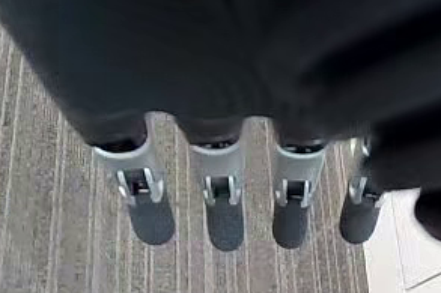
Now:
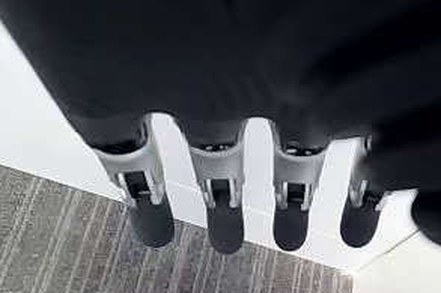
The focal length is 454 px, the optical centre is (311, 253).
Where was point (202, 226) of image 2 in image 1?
hidden
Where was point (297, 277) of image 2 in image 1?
hidden
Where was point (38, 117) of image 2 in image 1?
out of view
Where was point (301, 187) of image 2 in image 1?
on the gripper
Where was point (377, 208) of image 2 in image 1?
on the gripper
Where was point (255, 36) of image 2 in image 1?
on the gripper
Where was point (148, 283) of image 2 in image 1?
hidden
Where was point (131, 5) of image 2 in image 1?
on the gripper
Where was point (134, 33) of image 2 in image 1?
on the gripper
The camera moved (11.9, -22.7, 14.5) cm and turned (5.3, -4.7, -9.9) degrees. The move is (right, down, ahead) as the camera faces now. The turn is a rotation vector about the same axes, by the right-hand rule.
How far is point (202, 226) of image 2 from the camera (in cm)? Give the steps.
Same point in image 1: hidden, so can't triangulate
Estimated depth ≈ 69.0 cm
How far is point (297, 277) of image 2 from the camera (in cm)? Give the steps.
Same point in image 1: hidden, so can't triangulate
Estimated depth ≈ 72.5 cm
